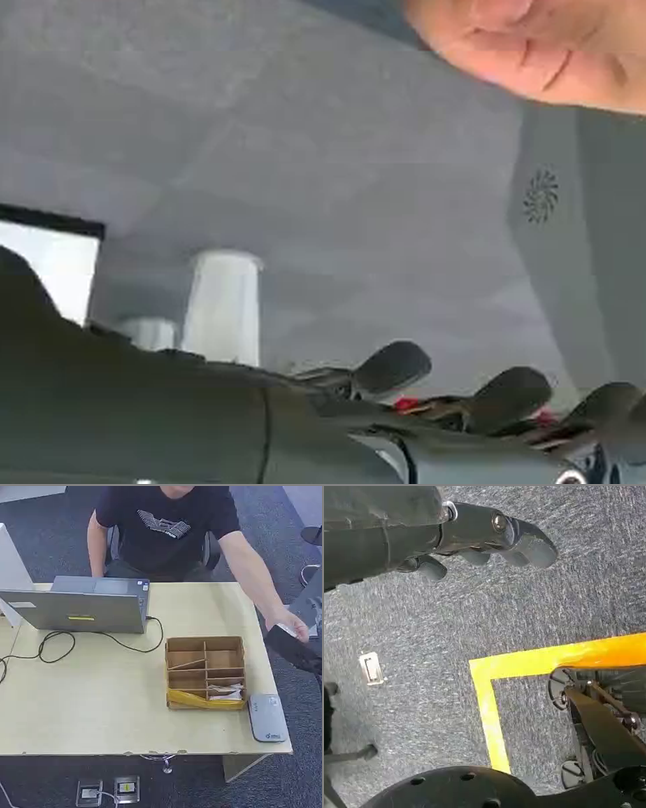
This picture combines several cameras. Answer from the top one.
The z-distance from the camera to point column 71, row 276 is 2.676 metres.
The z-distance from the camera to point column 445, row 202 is 2.450 metres.
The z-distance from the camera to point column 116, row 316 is 3.595 metres.
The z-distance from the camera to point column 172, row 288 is 3.248 metres.
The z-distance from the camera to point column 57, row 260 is 2.665 metres.
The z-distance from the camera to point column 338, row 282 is 3.157 metres.
